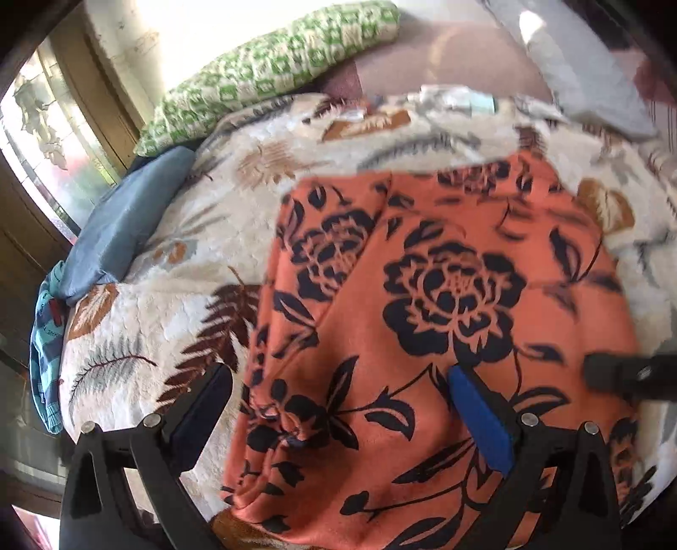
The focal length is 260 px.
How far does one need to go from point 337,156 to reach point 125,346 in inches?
13.47

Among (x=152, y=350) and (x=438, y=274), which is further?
(x=152, y=350)

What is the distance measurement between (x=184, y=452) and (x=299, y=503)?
0.06 metres

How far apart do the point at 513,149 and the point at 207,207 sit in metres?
0.43

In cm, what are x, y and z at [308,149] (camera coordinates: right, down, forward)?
(-4.2, -20.8, 33.7)

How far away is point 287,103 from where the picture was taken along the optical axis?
1.444ft

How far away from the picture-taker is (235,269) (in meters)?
0.23

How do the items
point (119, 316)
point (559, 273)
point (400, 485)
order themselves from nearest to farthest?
point (400, 485) → point (559, 273) → point (119, 316)

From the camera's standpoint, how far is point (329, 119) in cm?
39.0

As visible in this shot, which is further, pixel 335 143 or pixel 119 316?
pixel 335 143

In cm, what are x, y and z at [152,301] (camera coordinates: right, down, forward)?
(-19.6, 1.0, 22.5)

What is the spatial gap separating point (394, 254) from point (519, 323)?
7.7 cm

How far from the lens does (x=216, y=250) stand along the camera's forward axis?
24.8 cm

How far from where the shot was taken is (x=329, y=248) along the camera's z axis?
5.97 inches

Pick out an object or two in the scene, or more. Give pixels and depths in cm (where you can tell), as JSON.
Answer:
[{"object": "green patterned pillow", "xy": [271, 72], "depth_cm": 36.8}, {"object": "teal printed garment", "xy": [47, 351]}, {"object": "cream leaf-print blanket", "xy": [178, 305], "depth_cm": 21.2}, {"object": "folded blue-grey cloth", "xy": [123, 229], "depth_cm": 27.4}]

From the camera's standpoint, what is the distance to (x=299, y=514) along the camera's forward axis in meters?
0.08

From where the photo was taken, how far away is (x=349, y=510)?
0.08 meters

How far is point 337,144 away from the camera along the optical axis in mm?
328
